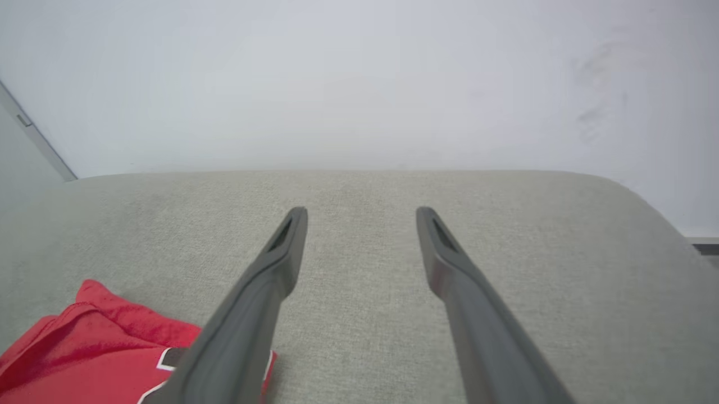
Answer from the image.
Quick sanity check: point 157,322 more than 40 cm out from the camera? No.
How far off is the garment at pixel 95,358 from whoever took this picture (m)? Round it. 0.19 m.
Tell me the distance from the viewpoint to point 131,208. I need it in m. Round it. 0.42 m.
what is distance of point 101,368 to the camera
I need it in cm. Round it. 19 cm.
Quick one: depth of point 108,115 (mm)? 693 mm.
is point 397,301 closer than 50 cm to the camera Yes.
